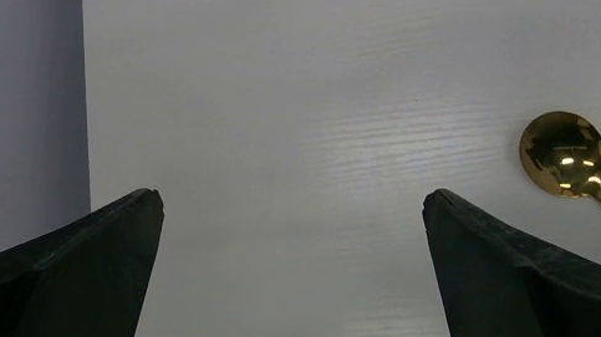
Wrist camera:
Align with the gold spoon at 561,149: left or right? Right
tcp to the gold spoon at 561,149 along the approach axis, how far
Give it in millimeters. 62 millimeters
